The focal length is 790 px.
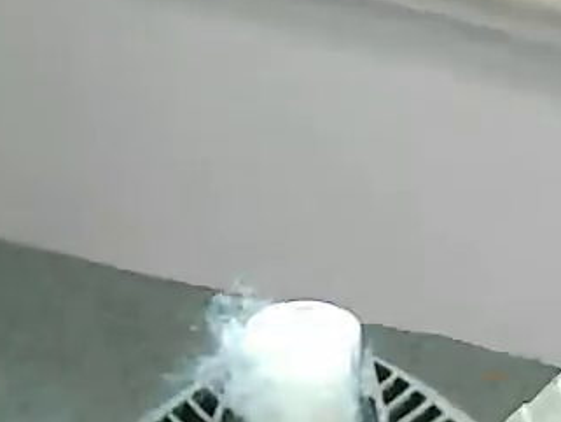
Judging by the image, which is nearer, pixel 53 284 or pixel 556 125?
pixel 556 125

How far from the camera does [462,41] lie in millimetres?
492

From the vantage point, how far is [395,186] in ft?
1.757

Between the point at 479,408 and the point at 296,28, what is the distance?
278mm

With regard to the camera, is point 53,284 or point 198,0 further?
point 53,284

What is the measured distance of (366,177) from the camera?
0.534m

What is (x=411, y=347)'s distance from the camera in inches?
22.40

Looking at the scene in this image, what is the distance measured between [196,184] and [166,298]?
87mm

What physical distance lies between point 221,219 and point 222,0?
0.486ft

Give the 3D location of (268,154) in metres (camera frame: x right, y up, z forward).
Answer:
(-0.008, 0.037, 0.531)

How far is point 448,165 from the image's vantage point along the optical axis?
52.7 centimetres

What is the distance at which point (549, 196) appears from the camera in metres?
0.533

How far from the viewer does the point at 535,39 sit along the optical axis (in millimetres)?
445

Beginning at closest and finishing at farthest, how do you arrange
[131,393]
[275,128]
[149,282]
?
1. [131,393]
2. [275,128]
3. [149,282]

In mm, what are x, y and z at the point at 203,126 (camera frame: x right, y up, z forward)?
(-51, 55, 526)

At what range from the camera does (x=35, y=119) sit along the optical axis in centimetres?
53.7

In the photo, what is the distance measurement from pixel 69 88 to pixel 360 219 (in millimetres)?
214

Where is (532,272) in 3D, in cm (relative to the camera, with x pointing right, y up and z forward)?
(17.9, -4.4, 56.0)

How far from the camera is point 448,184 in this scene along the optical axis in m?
0.532

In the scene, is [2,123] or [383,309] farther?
[383,309]

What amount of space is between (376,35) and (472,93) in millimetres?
71

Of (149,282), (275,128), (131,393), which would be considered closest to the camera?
(131,393)

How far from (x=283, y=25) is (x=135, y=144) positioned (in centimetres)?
12.8
